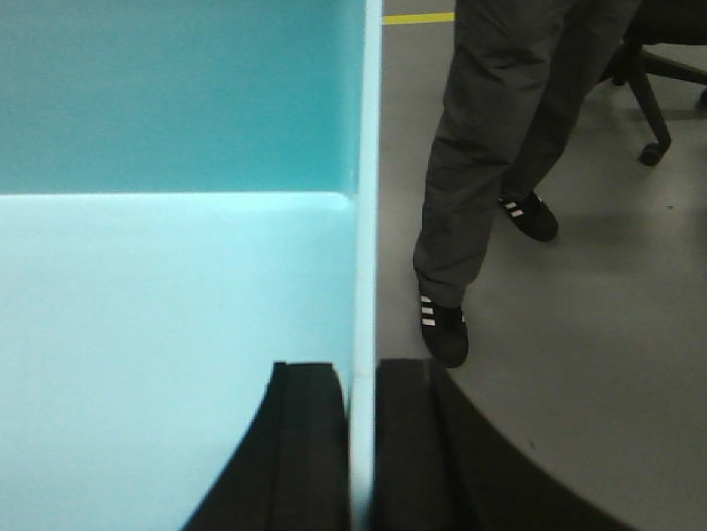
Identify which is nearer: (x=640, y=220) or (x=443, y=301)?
(x=443, y=301)

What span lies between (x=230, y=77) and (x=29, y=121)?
92 mm

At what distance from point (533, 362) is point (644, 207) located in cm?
60.4

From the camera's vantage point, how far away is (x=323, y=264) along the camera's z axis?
23.6 centimetres

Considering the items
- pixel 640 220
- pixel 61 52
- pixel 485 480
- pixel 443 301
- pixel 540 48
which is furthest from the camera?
pixel 640 220

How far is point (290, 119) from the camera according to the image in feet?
0.774

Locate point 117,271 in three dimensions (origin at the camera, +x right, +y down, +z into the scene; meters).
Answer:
(-0.096, 0.002, 0.232)

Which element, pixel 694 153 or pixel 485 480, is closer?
pixel 485 480

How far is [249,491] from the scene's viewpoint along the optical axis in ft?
0.249

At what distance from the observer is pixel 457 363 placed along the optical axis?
1273 millimetres

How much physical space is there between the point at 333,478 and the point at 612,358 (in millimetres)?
1352

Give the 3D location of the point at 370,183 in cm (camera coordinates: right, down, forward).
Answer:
(0.4, -1.8, 12.0)

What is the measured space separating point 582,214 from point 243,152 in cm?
148.0

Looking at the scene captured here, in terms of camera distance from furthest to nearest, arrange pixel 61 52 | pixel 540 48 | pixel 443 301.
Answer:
pixel 443 301, pixel 540 48, pixel 61 52

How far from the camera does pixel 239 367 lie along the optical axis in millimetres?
235

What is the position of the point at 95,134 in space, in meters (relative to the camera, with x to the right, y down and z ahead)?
(-0.111, -0.057, 0.244)

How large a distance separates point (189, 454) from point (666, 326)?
135.4cm

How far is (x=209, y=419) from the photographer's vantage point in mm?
234

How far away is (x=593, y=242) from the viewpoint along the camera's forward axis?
149.5cm

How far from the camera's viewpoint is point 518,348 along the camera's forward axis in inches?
51.77

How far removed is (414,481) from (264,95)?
0.603ft

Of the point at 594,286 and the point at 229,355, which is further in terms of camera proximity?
the point at 594,286

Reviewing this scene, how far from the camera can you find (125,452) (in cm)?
23.0
